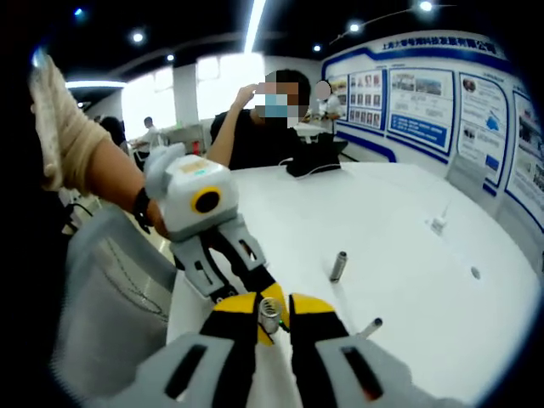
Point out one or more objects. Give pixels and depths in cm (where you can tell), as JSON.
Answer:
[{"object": "person", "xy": [272, 119], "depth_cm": 54.3}, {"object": "spring", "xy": [269, 317]}]

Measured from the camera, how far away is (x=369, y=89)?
2.252 meters

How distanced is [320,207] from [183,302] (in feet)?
1.176

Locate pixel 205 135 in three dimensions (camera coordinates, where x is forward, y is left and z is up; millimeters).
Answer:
(4045, 1776, 1910)

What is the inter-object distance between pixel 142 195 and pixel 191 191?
13.3 cm

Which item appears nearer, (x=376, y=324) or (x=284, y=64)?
(x=376, y=324)

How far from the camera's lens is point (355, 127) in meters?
3.007

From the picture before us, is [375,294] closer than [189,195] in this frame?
No

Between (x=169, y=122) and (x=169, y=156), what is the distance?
197.12 inches

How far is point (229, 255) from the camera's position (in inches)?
7.10

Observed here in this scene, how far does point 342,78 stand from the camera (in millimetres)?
2870

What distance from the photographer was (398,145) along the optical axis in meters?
2.058

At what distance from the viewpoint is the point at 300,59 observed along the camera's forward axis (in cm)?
344.7

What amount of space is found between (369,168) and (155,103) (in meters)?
5.147

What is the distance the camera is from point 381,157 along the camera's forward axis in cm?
252.5

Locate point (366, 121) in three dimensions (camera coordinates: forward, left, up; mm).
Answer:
(2631, -1655, 1592)

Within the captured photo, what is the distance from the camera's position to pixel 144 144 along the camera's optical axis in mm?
2811

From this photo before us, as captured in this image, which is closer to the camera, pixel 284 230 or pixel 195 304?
pixel 195 304
